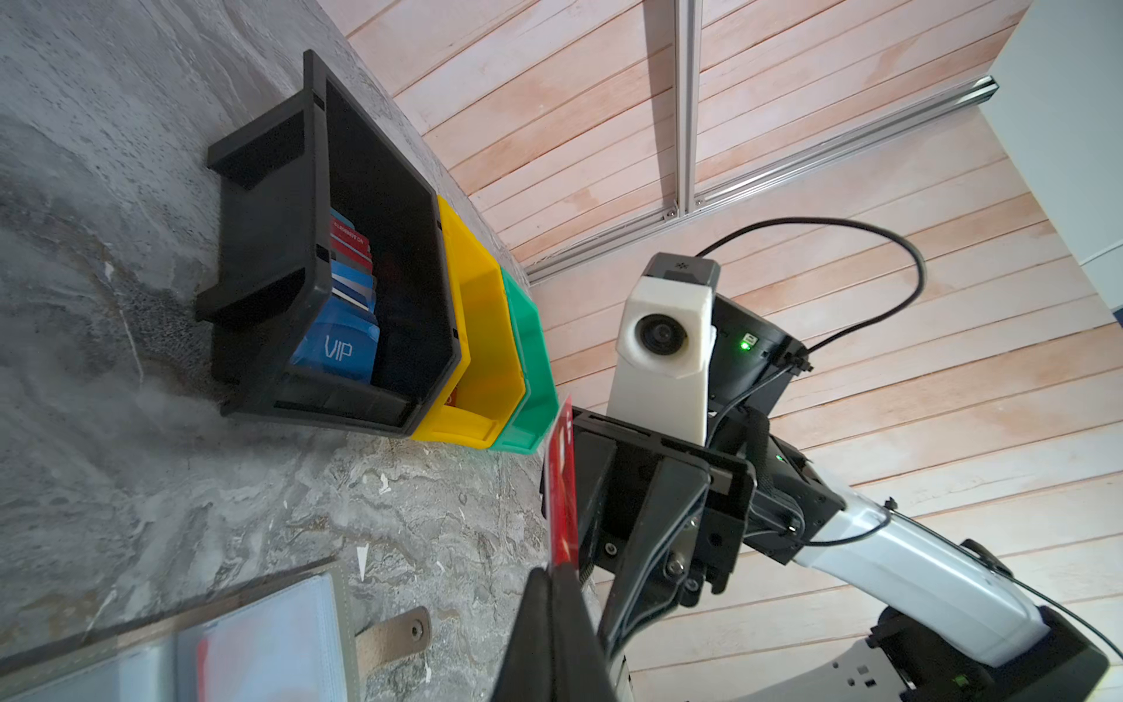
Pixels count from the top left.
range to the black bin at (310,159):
0.192 m
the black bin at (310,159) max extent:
0.185 m
